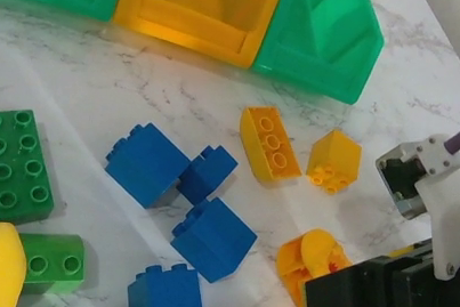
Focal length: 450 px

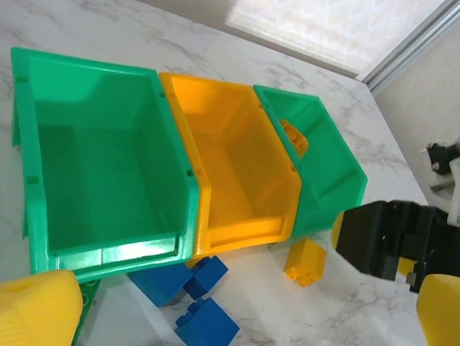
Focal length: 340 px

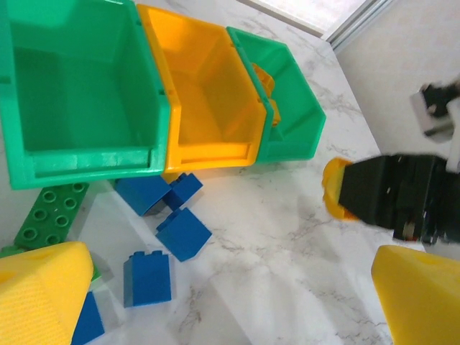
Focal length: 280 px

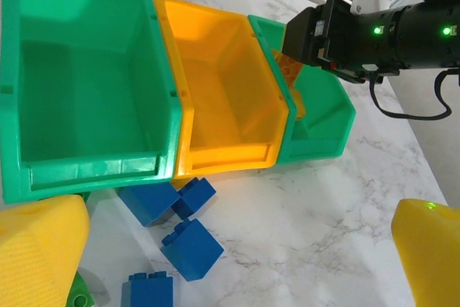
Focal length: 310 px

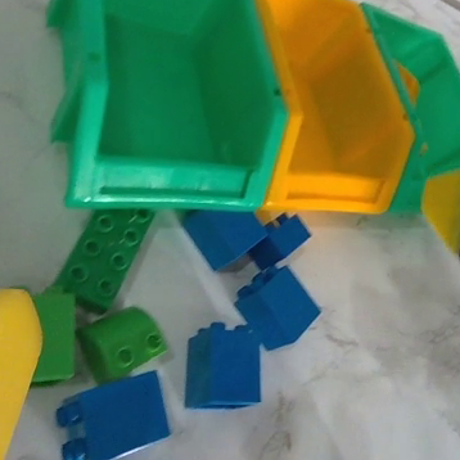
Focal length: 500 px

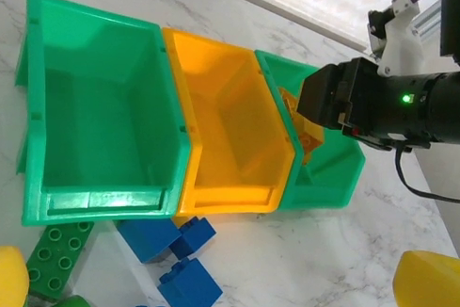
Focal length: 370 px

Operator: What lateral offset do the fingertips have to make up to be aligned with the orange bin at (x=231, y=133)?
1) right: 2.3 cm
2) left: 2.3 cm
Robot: 1
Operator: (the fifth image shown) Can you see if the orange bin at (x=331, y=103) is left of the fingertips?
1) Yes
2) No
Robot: 2
